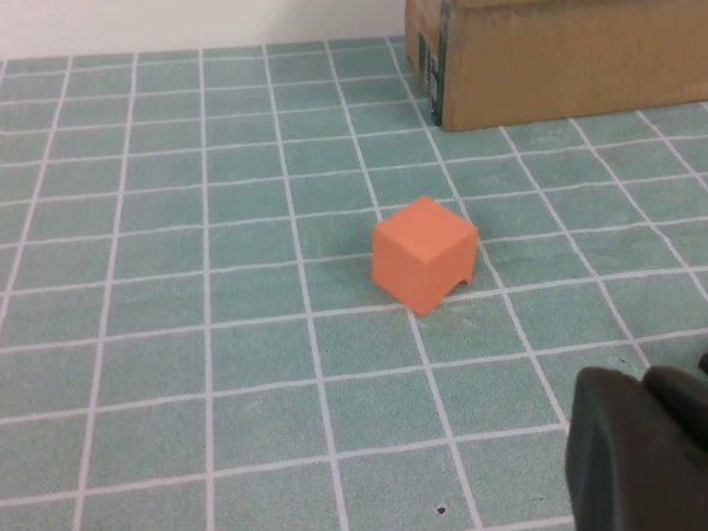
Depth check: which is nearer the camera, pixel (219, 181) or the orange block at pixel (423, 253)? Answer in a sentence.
The orange block at pixel (423, 253) is closer.

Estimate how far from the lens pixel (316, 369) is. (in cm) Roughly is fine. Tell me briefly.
Around 33 centimetres.

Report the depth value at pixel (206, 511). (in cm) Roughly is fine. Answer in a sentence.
That's 27 centimetres.

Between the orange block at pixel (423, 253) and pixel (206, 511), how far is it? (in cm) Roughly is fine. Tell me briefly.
14 centimetres or so.

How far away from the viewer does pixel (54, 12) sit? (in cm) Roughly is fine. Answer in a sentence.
That's 55 centimetres.

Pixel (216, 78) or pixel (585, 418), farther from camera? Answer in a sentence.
My answer is pixel (216, 78).

